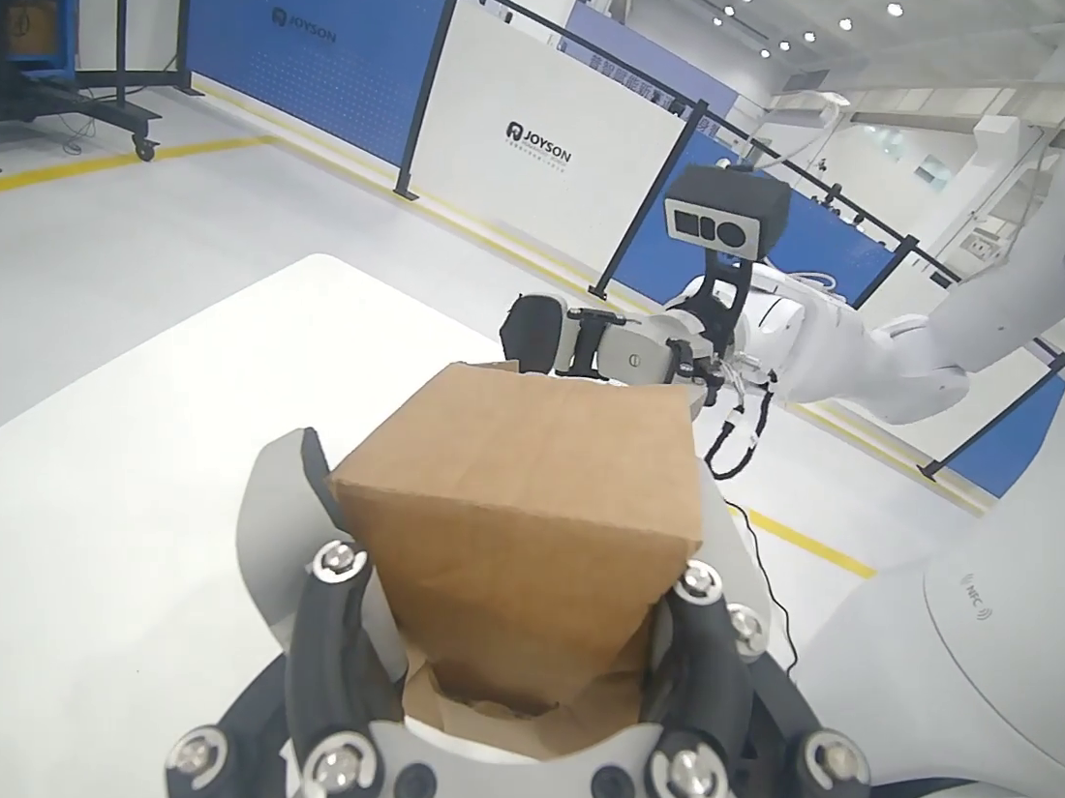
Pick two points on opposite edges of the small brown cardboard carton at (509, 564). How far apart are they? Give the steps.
Physical size ≈ 10.1 cm
Opposite edges: (491, 743), (529, 375)
Apparent size = sqrt((529 - 491)^2 + (743 - 375)^2) = 370 px
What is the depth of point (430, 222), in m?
2.811
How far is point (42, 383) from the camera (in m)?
1.024
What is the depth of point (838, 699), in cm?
42.5
